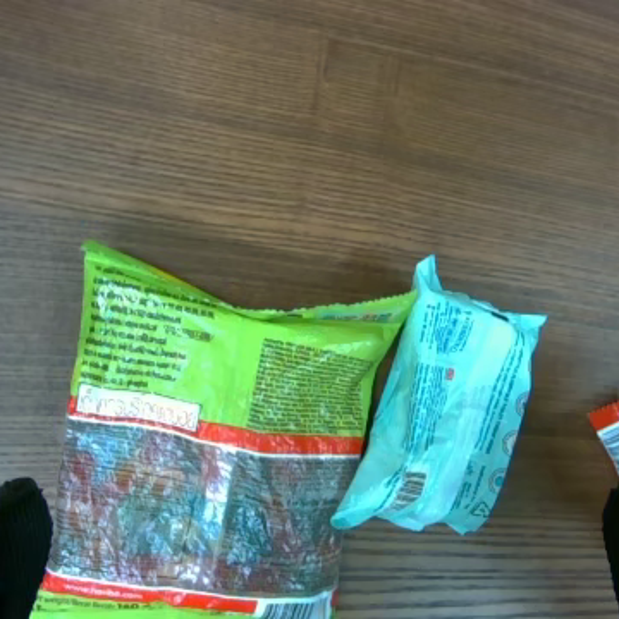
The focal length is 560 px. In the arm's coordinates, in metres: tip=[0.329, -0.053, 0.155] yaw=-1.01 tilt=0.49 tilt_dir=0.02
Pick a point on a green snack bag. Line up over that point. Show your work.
Green snack bag: at (219, 396)
Where the gripper would land: (237, 380)
Error right in the image: about -0.007 m
Error up in the image: about -0.006 m
Image right, in the arm's axes = (cos(yaw), sin(yaw)) = (cos(-1.01), sin(-1.01)) = (0.532, -0.847)
Image up, in the arm's axes = (-sin(yaw), cos(yaw)) = (0.847, 0.532)
Move = error right * image right + error up * image up = -0.007 * (0.532, -0.847) + (-0.006) * (0.847, 0.532) = (-0.009, 0.003) m
Goal = tip + move = (0.329, -0.053) + (-0.009, 0.003) = (0.320, -0.050) m
Length of the move = sqrt((-0.009)^2 + 0.003^2) = 0.009 m
Lined up before the move (within 0.02 m)? 0.009 < 0.02, so yes
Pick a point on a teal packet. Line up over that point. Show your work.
Teal packet: at (449, 418)
Where the gripper would land: (237, 380)
Error right in the image: about 0.094 m
Error up in the image: about -0.020 m
Image right, in the arm's axes = (cos(yaw), sin(yaw)) = (cos(-1.01), sin(-1.01)) = (0.532, -0.847)
Image up, in the arm's axes = (-sin(yaw), cos(yaw)) = (0.847, 0.532)
Move = error right * image right + error up * image up = 0.094 * (0.532, -0.847) + (-0.020) * (0.847, 0.532) = (0.033, -0.090) m
Goal = tip + move = (0.329, -0.053) + (0.033, -0.090) = (0.362, -0.143) m
Length of the move = sqrt(0.033^2 + (-0.090)^2) = 0.096 m
Lined up before the move (within 0.02 m)? 0.096 >= 0.02, so no
